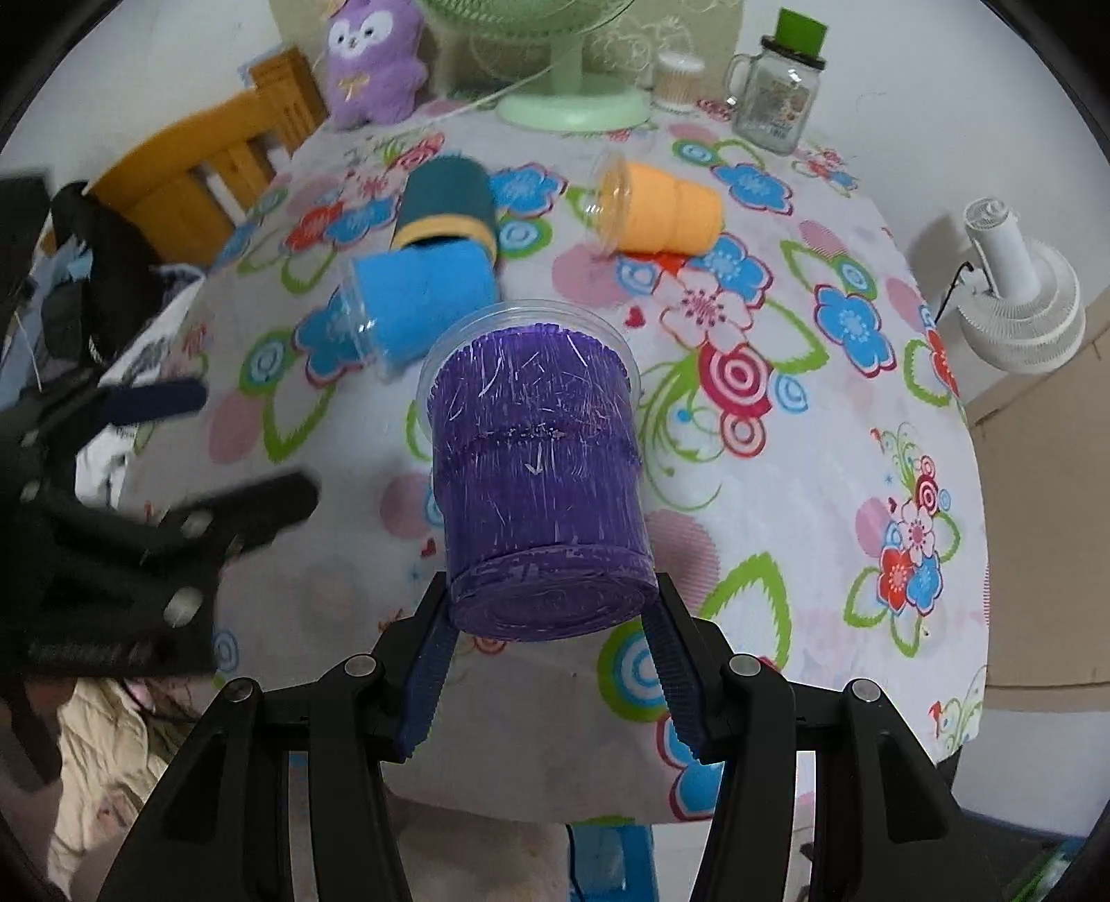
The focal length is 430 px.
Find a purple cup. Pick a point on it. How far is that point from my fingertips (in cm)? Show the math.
Where the fingertips would meet: at (555, 592), depth ~ 12.9 cm
Purple cup: at (538, 472), depth ~ 9.4 cm
Forward = object depth - fingertip depth = 9.4 - 12.9 = -3.5 cm
Right of the fingertips ~ -0.4 cm
Down from the fingertips ~ -3.7 cm
Total distance = sqrt(forward**2 + right**2 + down**2) = sqrt((-3.5)**2 + (-0.4)**2 + (-3.7)**2) = 5.1 cm
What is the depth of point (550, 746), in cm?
18.0
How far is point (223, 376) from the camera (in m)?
0.252
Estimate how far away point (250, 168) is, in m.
0.429
